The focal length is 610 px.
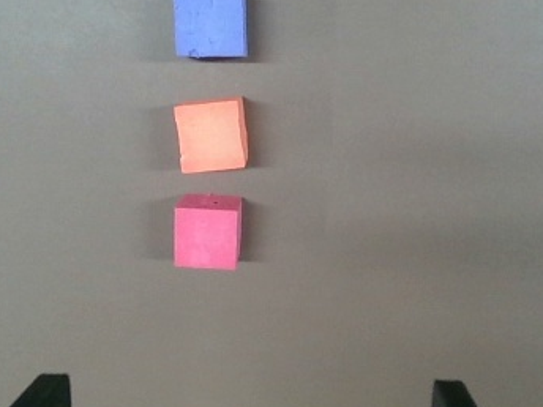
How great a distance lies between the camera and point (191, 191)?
63.8 cm

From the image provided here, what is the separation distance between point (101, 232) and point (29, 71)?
178mm

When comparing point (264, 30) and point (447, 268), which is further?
point (447, 268)

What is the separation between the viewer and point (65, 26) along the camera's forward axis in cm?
60.1

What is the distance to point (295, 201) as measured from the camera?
637 mm

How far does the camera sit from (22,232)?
2.133 ft

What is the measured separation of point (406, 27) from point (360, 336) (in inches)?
13.00

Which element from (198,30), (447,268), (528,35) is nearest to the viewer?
(198,30)

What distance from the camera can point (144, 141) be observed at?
626 mm

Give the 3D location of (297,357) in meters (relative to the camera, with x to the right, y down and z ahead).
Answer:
(0.029, 0.169, 0.677)

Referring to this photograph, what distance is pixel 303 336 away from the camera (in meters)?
0.672

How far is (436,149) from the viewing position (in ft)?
2.041

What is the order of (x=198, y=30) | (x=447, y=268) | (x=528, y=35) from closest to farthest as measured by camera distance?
(x=198, y=30)
(x=528, y=35)
(x=447, y=268)

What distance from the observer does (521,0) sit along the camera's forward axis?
0.587 metres

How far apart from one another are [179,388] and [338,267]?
22.5 cm

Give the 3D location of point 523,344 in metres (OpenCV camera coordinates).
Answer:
(0.278, 0.156, 0.670)

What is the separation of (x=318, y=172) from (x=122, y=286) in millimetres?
242

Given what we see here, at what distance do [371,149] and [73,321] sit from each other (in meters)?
0.369

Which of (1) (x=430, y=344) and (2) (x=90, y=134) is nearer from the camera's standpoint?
(2) (x=90, y=134)

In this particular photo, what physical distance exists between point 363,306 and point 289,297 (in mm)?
81

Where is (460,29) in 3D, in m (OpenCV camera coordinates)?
(0.187, -0.173, 0.594)

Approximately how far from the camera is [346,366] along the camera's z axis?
0.679 m

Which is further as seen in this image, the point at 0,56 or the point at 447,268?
the point at 447,268
